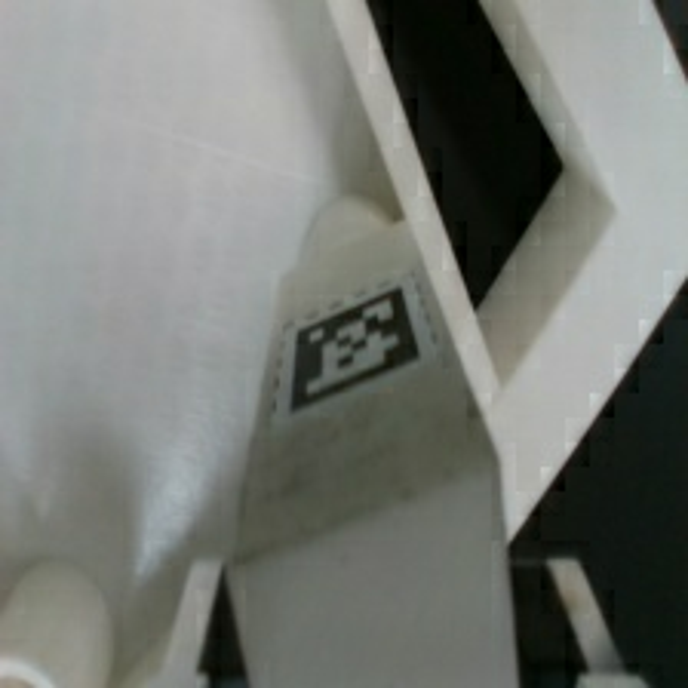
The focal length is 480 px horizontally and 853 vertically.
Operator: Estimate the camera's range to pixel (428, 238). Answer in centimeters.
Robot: 11.2 centimeters
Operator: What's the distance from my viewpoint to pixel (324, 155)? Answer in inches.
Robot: 5.2 inches
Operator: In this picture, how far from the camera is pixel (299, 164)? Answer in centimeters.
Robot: 13.3 centimeters
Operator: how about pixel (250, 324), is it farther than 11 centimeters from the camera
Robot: yes
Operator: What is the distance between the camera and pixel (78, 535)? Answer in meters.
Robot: 0.157 meters
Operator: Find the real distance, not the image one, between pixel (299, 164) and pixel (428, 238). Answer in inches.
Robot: 1.6 inches
